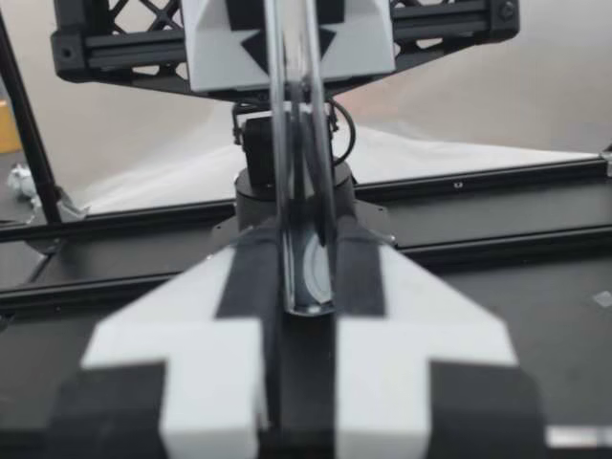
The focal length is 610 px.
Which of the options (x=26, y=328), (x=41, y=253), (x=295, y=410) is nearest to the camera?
(x=295, y=410)

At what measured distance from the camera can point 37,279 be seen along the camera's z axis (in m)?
0.713

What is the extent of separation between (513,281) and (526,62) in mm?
358

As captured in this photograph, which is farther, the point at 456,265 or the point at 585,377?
the point at 456,265

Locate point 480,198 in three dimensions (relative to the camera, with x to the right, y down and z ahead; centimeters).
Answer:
(23.1, -5.2, 79.5)

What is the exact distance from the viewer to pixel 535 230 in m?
0.673

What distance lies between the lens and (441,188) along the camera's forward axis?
0.824 meters

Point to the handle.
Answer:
(308, 277)

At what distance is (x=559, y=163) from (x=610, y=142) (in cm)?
7.6

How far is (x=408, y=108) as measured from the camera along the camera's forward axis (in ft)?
2.912

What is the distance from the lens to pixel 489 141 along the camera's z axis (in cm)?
88.3

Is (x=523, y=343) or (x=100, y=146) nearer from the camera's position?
(x=523, y=343)

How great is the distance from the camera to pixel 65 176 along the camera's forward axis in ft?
2.648

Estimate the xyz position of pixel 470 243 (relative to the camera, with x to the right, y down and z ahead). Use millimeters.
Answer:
(182, 6, 662)

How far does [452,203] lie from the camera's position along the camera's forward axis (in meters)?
0.788

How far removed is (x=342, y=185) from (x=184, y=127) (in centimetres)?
29.5

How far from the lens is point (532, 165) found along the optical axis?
2.737 ft

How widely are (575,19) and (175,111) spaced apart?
532mm
